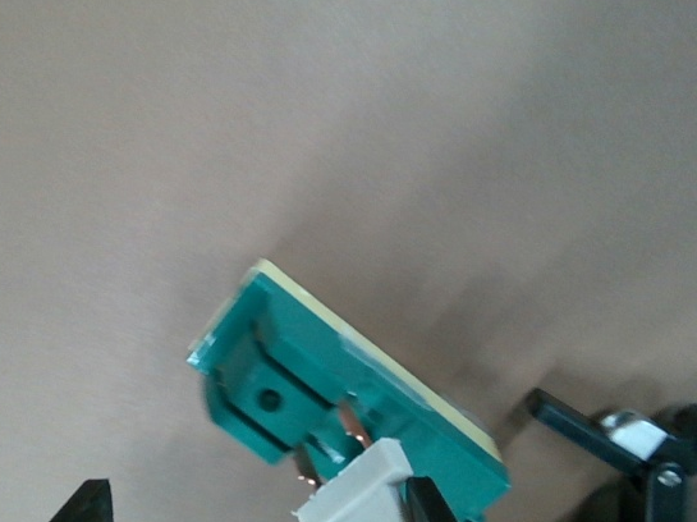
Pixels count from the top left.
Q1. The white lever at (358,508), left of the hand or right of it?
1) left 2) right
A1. 2

